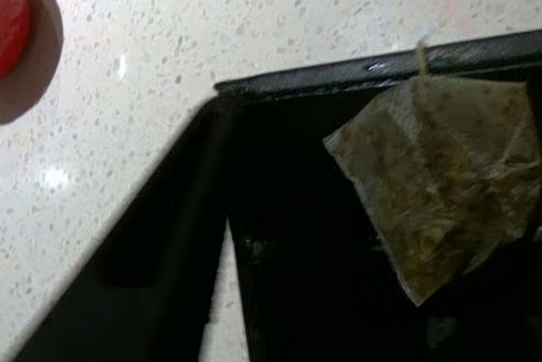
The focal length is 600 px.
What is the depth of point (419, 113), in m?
0.114
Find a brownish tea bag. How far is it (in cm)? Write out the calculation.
Pixel: (439, 176)
Edge pixels: (366, 211), (530, 101)
Apparent span = sqrt((530 - 366)^2 + (211 - 101)^2) = 197 px
True span: about 3.9 cm
Distance from the camera = focal length * true span / apparent span = 600 * 3.9 / 197 = 11.9 cm
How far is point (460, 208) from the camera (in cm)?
11.0
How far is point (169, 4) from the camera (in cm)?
26.5
